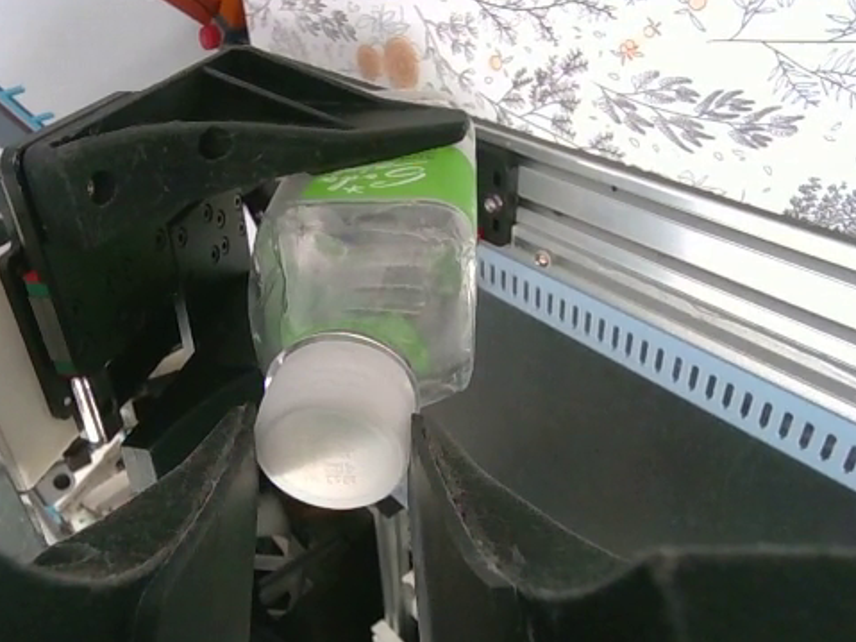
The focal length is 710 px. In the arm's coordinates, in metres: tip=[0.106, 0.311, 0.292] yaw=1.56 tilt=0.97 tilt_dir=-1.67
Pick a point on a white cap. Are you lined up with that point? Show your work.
White cap: at (338, 401)
Where the gripper would land, going straight down: (429, 371)
Offset right in the image ~ 0.007 m (measured in the arm's xy plane; from this camera angle, the point appears left of the landing spot)
Offset up in the image ~ 0.017 m (measured in the arm's xy plane; from this camera angle, the point appears below the landing spot)
Image right, in the arm's axes = (cos(yaw), sin(yaw)) = (cos(1.56), sin(1.56)) = (0.011, 1.000)
Image up, in the arm's axes = (-sin(yaw), cos(yaw)) = (-1.000, 0.011)
Move = offset right * image right + offset up * image up = 0.007 * (0.011, 1.000) + 0.017 * (-1.000, 0.011) = (-0.017, 0.007) m
New position = tip + move = (0.106, 0.311) + (-0.017, 0.007) = (0.089, 0.318) m
Length of the move = sqrt((-0.017)**2 + 0.007**2) = 0.018 m
Lined up (within 0.02 m)? 0.018 < 0.02, so yes
